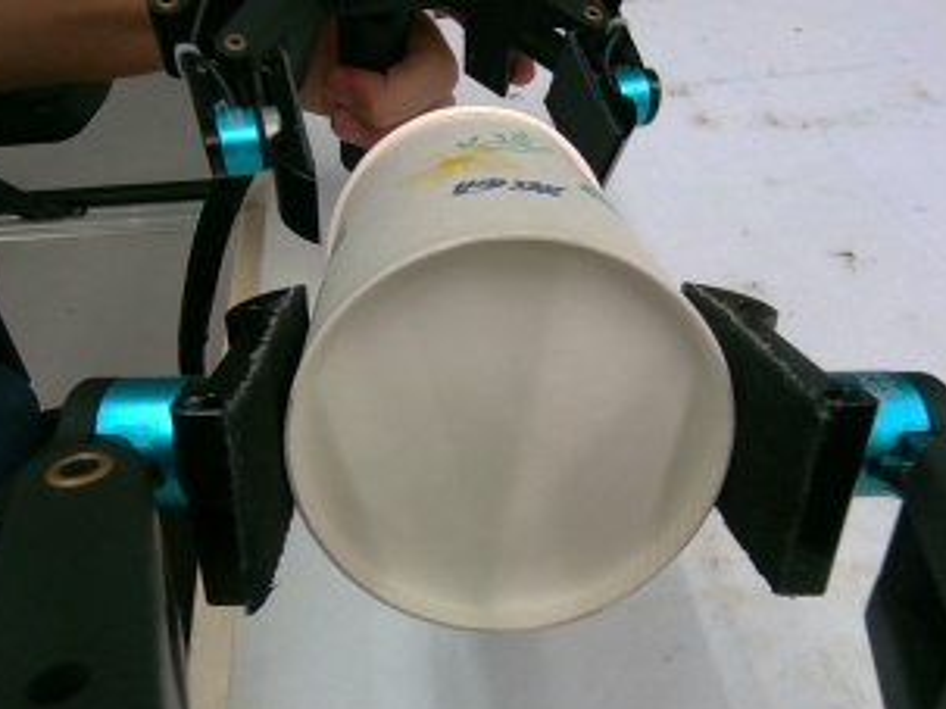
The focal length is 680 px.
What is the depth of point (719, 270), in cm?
29.2
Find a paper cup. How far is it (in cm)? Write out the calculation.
Pixel: (510, 413)
Endpoints: (304, 517), (647, 262)
Span in pixels = sqrt((647 - 304)**2 + (517 - 262)**2) = 427 px
Actual span ~ 5.1 cm
Distance from the camera = focal length * actual span / span in pixels = 680 * 5.1 / 427 = 8.1 cm
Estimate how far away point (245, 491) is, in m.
0.075
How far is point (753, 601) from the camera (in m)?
0.195
